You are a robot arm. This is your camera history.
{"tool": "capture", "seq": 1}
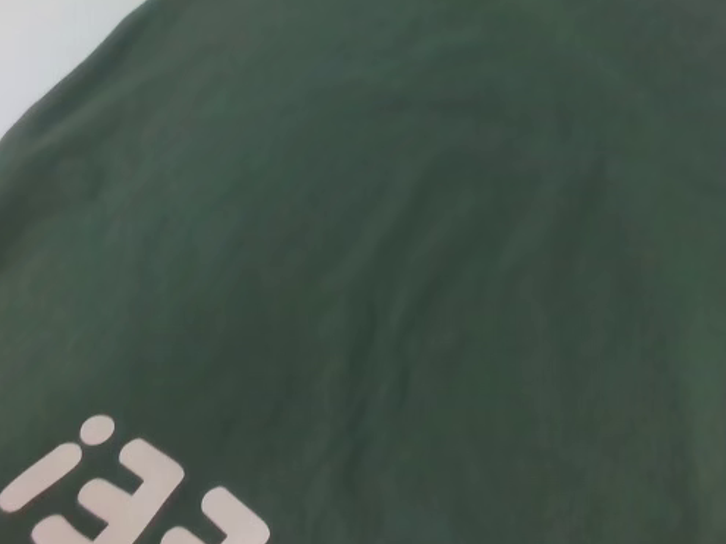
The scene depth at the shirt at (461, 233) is 40.5 cm.
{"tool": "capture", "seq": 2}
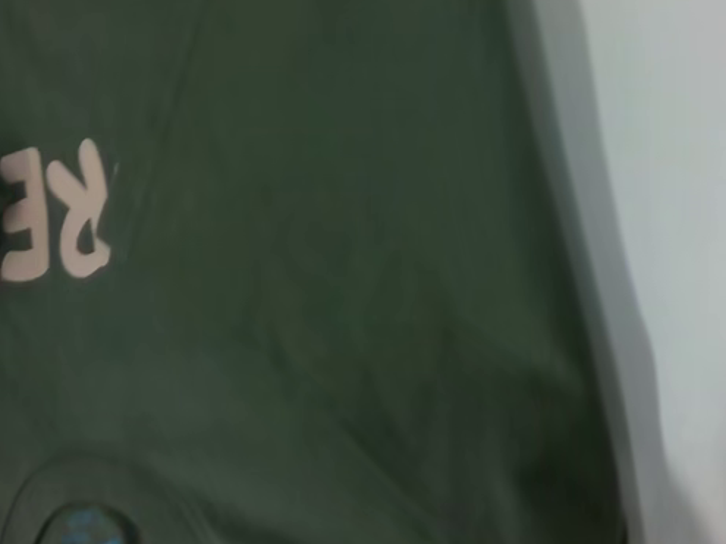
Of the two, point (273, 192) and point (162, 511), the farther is point (162, 511).
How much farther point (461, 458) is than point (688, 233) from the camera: 3.4 cm.
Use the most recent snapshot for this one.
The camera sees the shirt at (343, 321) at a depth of 27.2 cm.
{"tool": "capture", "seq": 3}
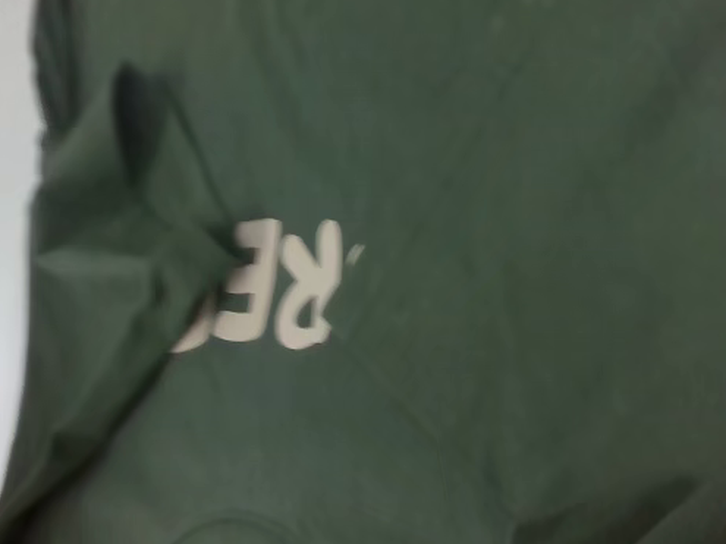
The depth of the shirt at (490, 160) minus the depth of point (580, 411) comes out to 4.5 cm.
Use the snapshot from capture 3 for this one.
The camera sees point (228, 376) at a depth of 37.9 cm.
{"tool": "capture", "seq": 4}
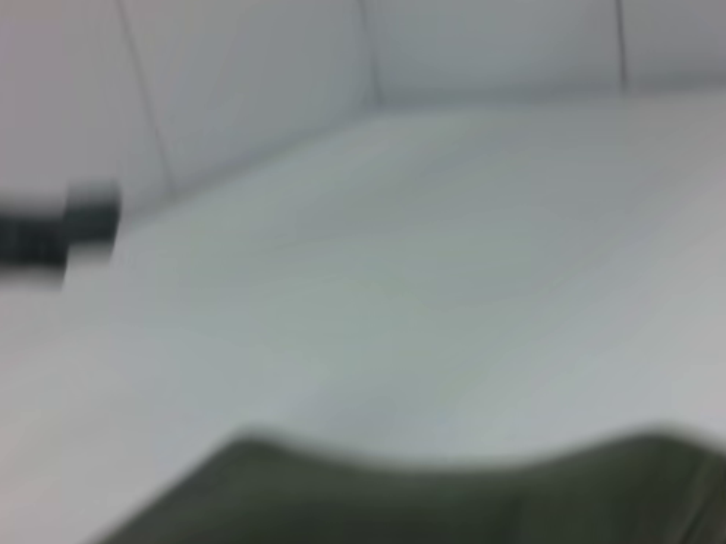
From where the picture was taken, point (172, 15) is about 105.2 cm away.
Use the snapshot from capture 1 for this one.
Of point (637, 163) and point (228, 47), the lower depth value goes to point (637, 163).
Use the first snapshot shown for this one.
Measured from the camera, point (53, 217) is 44.1 cm away.
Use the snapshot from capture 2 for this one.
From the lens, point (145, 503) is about 33.8 cm away.
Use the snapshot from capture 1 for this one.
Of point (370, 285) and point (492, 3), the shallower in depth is point (370, 285).
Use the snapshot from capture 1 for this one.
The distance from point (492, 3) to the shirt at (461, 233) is 16.7 cm.
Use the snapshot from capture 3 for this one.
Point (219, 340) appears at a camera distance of 38.9 cm.
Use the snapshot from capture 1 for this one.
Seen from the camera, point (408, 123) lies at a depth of 45.4 cm.
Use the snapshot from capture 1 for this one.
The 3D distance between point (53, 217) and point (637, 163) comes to 28.2 cm.
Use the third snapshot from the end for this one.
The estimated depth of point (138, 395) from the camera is 33.6 cm.
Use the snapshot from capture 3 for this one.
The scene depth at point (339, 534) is 31.2 cm.
